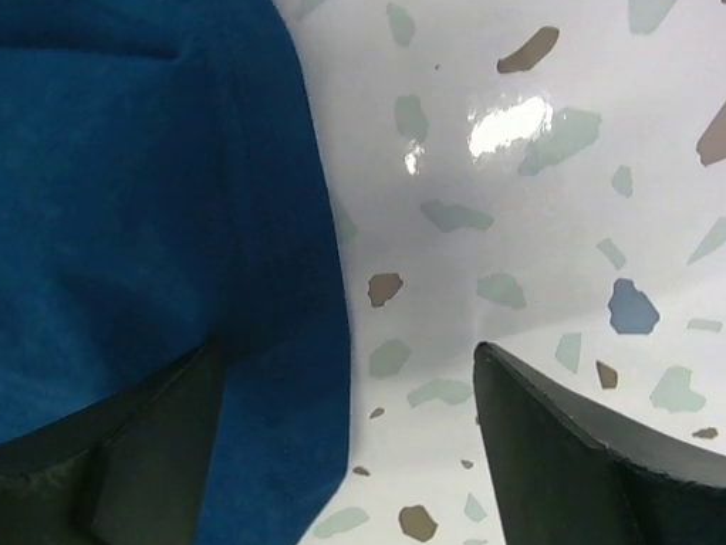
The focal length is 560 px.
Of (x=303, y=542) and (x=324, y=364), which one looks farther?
(x=303, y=542)

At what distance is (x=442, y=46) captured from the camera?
0.119 m

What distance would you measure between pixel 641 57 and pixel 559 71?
18 millimetres

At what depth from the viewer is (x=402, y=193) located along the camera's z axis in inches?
5.31

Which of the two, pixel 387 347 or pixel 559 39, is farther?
pixel 387 347

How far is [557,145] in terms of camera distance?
0.132 m

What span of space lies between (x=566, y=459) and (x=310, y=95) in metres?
0.088

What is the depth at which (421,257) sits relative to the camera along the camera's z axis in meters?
0.144

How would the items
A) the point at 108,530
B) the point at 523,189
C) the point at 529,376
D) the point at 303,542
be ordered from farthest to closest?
the point at 303,542, the point at 523,189, the point at 529,376, the point at 108,530

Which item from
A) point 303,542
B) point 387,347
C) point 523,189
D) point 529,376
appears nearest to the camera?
point 529,376

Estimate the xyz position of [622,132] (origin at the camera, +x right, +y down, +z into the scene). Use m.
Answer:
(0.060, -0.033, 0.131)

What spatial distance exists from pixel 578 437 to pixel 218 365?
9.2cm

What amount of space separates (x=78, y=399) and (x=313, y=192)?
0.279ft

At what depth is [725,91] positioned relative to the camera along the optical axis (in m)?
0.128

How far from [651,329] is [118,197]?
14.5cm

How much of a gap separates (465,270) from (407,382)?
0.039 meters

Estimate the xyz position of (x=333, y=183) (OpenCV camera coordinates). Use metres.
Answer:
(-0.007, -0.021, 0.132)

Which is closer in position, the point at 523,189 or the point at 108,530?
the point at 108,530

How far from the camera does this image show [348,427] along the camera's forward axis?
167 mm

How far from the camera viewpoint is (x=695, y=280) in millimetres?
152

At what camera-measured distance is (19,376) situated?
0.144 m

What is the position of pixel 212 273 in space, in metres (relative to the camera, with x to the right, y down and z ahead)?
(-0.036, 0.000, 0.134)

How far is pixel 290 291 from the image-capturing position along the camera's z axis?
0.141 m
